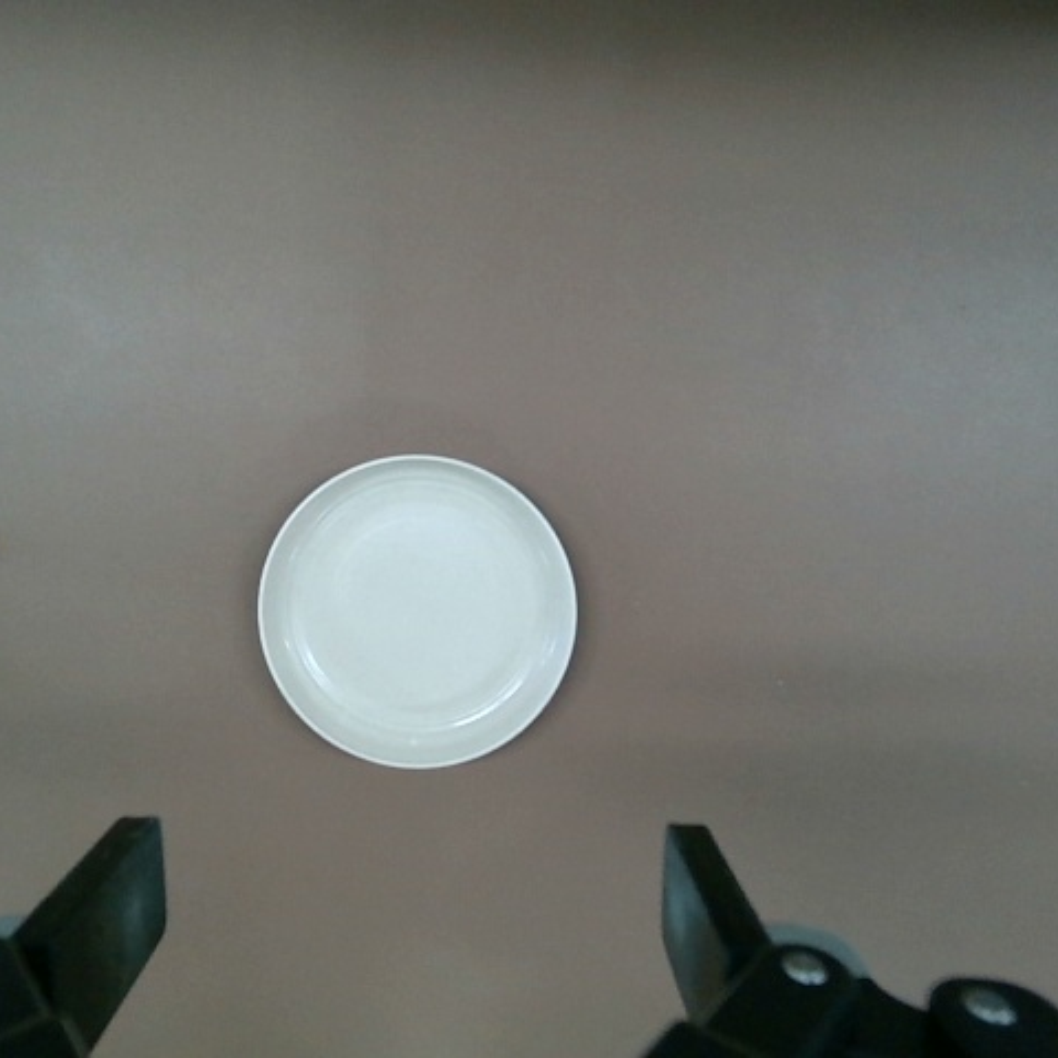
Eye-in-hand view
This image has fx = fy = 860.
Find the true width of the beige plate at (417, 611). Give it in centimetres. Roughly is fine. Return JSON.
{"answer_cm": 20}

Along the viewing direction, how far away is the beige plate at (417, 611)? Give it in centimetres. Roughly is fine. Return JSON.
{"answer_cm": 55}

